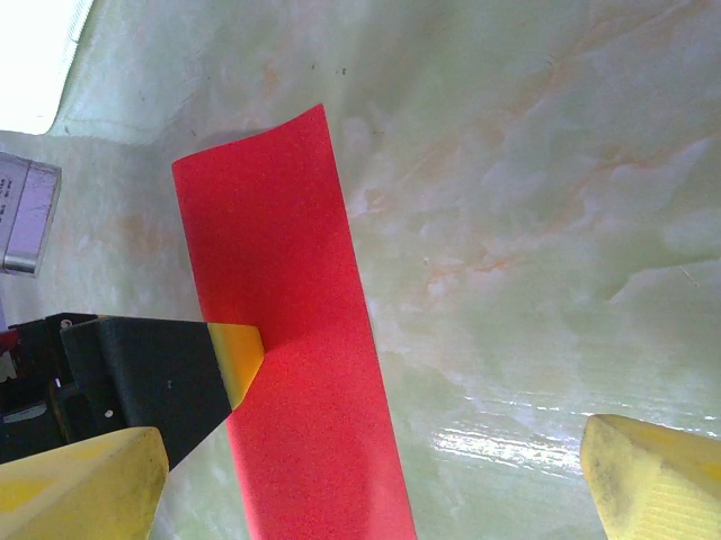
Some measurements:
(1) In this picture, how far from the camera is the point at (524, 478)? Measure in centimetres.
Solution: 14.5 centimetres.
(2) Along the viewing direction, how far away is the point at (221, 113)? Measure in centimetres.
Solution: 21.8 centimetres.
(3) How far off is the point at (221, 113) from the point at (281, 35)? Measure in centimetres.
Solution: 5.3 centimetres.
(4) How far from the camera would you say the point at (495, 507) is? Measure in centimetres.
Solution: 15.3 centimetres.
(5) I want to know how far the point at (501, 143) is from the camera. Measure in centimetres.
Solution: 13.5 centimetres.
(6) I'd like the distance from the camera to the point at (491, 38). Measure in centimetres.
Solution: 13.2 centimetres.
(7) Camera-wise, the point at (281, 35) or the point at (35, 294), which is closer?
Solution: The point at (281, 35).
(8) Please determine how far apart the point at (524, 478) and the point at (35, 294) are. Measure in centimetres.
Solution: 50.0 centimetres.
